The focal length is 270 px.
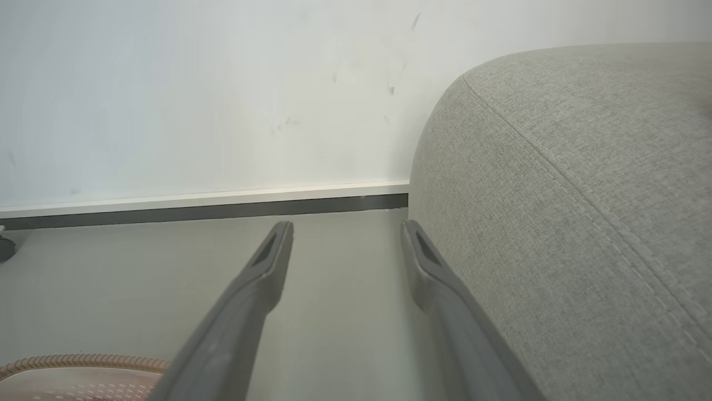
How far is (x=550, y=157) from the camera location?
0.153 m

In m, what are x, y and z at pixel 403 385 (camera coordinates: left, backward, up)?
(-0.063, -0.354, -0.217)

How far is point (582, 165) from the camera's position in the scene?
5.43 inches

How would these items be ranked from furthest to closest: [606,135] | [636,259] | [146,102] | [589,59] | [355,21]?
[146,102] > [355,21] > [589,59] > [606,135] > [636,259]

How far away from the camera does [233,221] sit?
0.602 metres

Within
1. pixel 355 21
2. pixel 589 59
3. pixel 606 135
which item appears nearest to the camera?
pixel 606 135

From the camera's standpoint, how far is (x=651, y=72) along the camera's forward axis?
0.167 metres

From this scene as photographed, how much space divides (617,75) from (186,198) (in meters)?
0.658

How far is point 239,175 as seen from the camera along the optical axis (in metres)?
0.531

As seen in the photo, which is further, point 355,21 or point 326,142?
point 326,142

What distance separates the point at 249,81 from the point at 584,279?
464 millimetres

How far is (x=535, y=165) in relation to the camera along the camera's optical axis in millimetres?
159

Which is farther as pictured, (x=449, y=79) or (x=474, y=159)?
(x=449, y=79)

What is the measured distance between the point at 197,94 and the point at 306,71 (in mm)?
182

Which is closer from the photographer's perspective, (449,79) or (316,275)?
(449,79)

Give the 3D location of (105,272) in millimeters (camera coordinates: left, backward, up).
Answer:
(506, -531, -104)

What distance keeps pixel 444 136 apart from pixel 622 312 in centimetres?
20.7

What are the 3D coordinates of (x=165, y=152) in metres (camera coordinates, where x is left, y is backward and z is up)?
(0.355, -0.498, 0.127)

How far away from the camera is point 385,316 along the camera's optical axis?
427 millimetres

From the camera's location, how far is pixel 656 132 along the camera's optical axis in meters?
0.128

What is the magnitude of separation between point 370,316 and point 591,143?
0.361 m

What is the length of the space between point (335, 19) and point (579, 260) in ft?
1.302

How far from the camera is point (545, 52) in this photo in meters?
0.243
